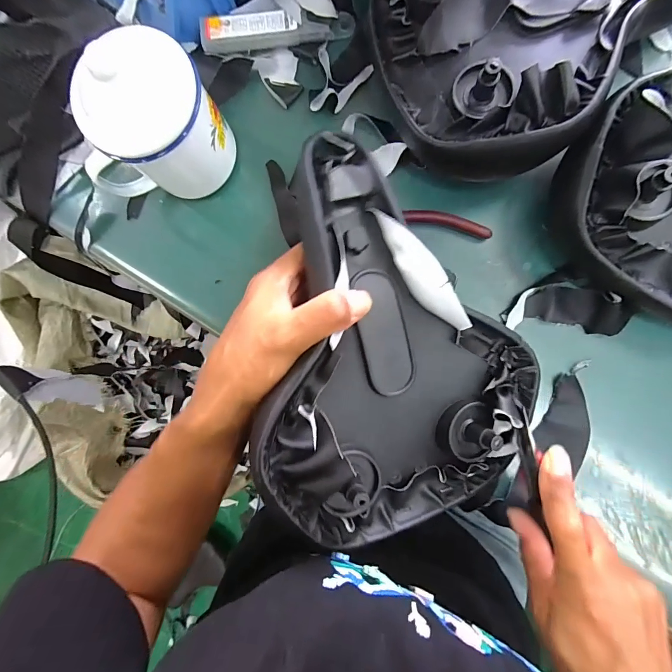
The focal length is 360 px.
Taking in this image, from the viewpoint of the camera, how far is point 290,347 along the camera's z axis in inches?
7.34

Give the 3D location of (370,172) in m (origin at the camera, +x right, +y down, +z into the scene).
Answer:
(0.020, -0.097, 0.216)

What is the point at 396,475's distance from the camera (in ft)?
0.800

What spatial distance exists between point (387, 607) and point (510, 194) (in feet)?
0.961

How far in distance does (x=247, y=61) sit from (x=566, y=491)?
39.3 cm

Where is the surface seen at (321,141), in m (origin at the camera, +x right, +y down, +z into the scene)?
(-0.008, -0.113, 0.211)

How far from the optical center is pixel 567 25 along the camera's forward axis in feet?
0.791

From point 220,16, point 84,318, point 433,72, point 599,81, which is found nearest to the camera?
point 599,81

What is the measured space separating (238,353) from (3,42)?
33.1 cm

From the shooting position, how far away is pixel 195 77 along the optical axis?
23.9 centimetres

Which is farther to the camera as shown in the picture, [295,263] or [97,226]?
[97,226]

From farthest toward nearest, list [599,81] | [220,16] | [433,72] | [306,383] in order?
[220,16] > [433,72] > [599,81] > [306,383]

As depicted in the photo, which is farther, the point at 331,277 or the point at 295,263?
the point at 295,263

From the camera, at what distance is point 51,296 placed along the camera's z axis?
65.9cm

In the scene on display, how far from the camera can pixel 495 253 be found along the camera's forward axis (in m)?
0.292

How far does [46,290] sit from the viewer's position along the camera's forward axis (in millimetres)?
654

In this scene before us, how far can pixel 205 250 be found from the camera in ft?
1.105

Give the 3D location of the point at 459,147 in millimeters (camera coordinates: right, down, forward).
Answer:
(83, -126, 243)

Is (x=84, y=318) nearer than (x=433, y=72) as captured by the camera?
No

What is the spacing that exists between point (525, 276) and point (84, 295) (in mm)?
728

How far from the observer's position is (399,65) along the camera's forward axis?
0.862ft

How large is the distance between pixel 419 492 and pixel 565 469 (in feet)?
0.298

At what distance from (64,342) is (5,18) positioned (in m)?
0.563
